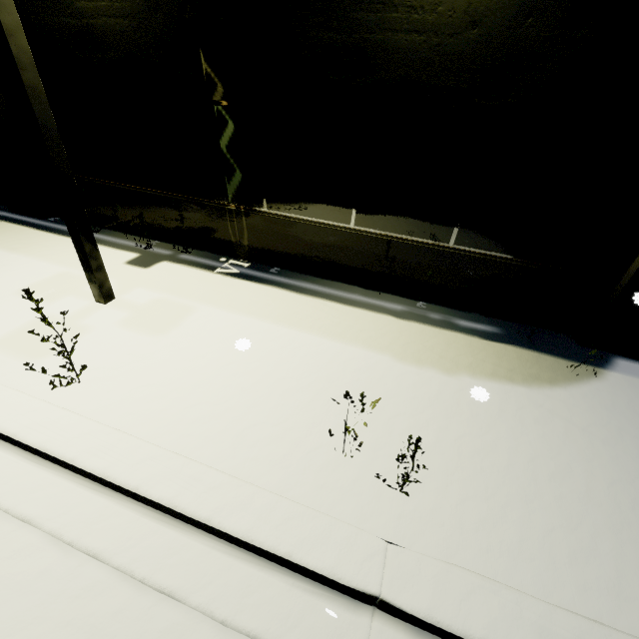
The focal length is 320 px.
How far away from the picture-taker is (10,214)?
6801mm

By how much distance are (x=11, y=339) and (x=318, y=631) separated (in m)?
4.33

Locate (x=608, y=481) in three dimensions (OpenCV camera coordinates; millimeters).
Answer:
(2585, 1451, 2857)

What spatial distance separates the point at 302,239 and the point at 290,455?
3522mm

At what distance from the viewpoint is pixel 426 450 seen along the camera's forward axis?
2.96m

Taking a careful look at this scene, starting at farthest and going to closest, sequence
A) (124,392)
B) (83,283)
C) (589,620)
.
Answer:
1. (83,283)
2. (124,392)
3. (589,620)

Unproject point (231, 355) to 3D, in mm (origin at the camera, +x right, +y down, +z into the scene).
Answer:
(-1045, 431, 3779)

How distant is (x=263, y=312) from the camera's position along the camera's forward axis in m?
4.56

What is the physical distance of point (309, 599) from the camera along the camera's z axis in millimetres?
2191

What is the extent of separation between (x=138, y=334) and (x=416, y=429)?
11.3 feet

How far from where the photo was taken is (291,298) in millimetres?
4949

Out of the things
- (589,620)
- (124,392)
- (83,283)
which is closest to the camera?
(589,620)

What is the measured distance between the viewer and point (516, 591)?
2.13m

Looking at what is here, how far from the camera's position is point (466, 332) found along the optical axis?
4.54 meters

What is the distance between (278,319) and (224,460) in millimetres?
2102

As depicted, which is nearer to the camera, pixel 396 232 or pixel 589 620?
pixel 589 620

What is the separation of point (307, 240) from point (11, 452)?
4.29m

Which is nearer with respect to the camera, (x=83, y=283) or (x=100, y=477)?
(x=100, y=477)

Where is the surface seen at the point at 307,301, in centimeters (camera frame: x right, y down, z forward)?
(-19, -28, 491)

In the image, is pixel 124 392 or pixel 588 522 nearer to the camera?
pixel 588 522

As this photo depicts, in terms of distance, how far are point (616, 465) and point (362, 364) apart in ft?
8.37

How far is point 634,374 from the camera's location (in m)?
4.08

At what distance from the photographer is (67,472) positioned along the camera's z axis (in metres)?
2.73
